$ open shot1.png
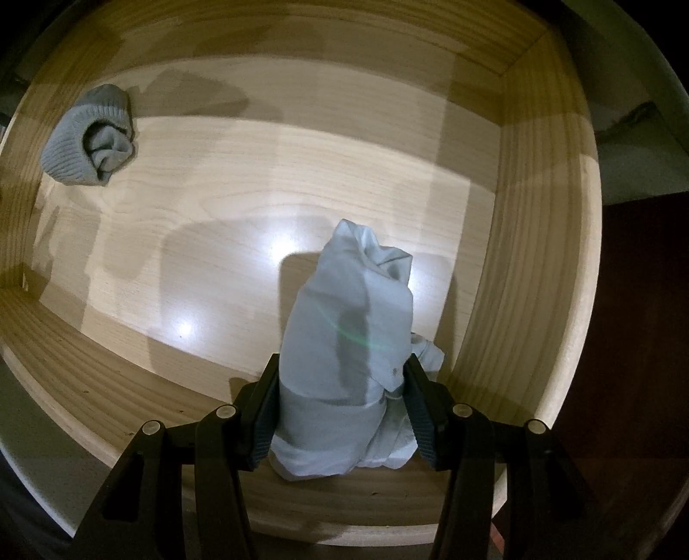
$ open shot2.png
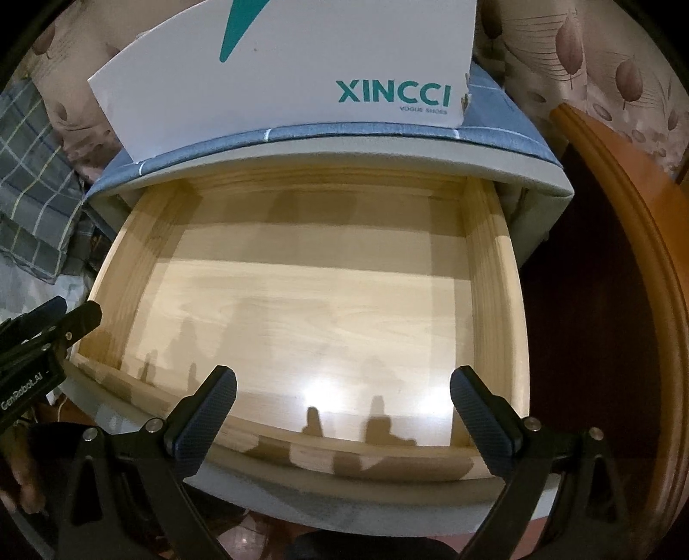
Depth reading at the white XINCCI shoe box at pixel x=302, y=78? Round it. 12 cm.
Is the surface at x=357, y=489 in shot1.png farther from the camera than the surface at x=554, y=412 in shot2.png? No.
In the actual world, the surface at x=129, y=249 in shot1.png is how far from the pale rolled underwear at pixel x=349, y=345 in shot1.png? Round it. 14 cm.
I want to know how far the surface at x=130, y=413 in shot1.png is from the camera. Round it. 9 cm.
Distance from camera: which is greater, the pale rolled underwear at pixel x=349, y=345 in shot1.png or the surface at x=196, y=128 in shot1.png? The surface at x=196, y=128 in shot1.png.
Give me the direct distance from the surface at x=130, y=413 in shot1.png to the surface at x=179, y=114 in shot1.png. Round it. 18 cm.
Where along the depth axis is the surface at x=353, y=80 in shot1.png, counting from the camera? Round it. 12 cm.
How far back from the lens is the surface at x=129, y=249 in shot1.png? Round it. 12 cm.
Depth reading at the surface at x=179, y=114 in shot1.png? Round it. 12 cm.
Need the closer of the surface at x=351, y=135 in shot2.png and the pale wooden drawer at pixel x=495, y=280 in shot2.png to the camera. The surface at x=351, y=135 in shot2.png.
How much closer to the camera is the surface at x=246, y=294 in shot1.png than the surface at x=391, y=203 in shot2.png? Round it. 17 cm.
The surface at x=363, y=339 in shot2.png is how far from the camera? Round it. 23 cm.
